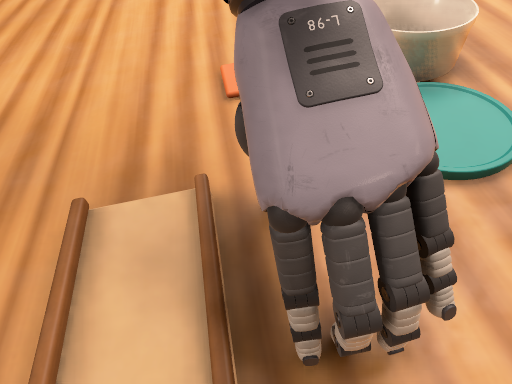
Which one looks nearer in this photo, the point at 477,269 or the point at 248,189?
the point at 477,269

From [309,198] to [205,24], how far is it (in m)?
0.453

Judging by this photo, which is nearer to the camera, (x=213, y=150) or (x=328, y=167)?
(x=328, y=167)

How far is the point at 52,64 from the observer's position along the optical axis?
0.457 metres

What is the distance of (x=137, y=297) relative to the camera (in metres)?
0.204

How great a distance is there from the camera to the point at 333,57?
5.28 inches

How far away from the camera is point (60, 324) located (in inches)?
7.42

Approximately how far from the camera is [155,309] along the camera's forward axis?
0.649 feet

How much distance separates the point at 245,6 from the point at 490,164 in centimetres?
21.7

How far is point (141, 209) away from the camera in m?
0.250

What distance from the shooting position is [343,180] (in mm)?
127

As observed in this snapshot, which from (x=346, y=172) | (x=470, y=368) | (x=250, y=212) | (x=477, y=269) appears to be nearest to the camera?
(x=346, y=172)

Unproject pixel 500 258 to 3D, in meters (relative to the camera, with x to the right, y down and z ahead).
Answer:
(0.153, 0.042, 0.215)

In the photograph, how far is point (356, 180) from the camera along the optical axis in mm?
127

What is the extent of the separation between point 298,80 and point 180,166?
187mm

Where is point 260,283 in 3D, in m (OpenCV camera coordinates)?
(0.003, 0.058, 0.219)

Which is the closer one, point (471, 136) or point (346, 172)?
point (346, 172)

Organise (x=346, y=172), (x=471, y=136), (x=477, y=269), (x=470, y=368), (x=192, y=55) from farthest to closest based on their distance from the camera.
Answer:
(x=192, y=55) > (x=471, y=136) > (x=477, y=269) > (x=470, y=368) > (x=346, y=172)

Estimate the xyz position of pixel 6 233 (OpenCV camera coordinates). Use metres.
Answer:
(-0.194, 0.032, 0.267)

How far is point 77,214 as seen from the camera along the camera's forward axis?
0.238 meters

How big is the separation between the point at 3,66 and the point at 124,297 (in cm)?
44.0

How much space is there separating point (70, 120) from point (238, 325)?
29.1cm
